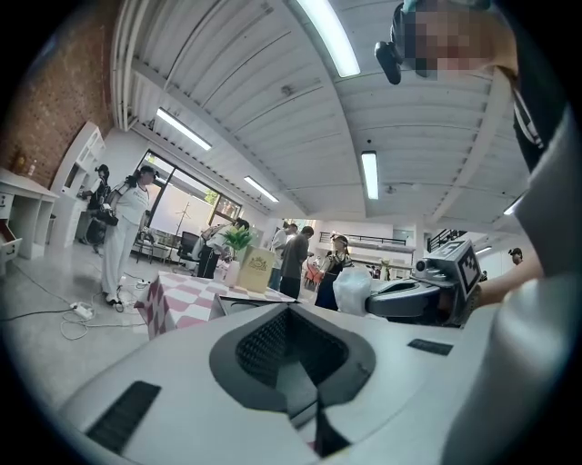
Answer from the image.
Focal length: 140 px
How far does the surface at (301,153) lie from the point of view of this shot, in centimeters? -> 240.2 centimeters
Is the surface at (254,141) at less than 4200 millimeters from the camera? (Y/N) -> Y
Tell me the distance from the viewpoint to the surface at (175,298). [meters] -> 0.297 meters
